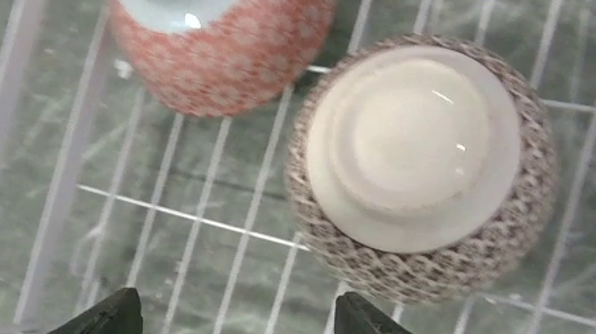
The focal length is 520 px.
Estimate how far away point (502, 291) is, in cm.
25.6
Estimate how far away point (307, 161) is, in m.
0.198
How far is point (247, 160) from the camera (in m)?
0.305
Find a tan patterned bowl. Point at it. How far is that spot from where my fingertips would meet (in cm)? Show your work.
Where the fingertips would meet: at (246, 297), depth ≈ 14.9 cm
Tan patterned bowl: at (422, 173), depth ≈ 17.5 cm
Forward = object depth - fingertip depth = 17.5 - 14.9 = 2.6 cm
Right of the fingertips ≈ 5.9 cm
Down from the fingertips ≈ -3.9 cm
Total distance = sqrt(forward^2 + right^2 + down^2) = sqrt(2.6^2 + 5.9^2 + (-3.9)^2) = 7.5 cm
